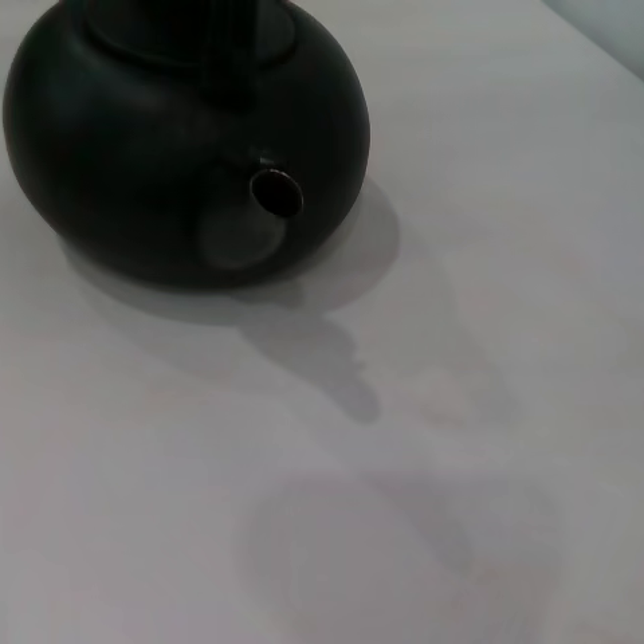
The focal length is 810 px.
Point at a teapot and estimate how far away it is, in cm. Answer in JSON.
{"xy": [180, 136], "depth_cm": 25.0}
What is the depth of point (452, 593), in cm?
23.7
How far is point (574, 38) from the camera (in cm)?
50.7
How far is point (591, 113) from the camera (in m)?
0.447
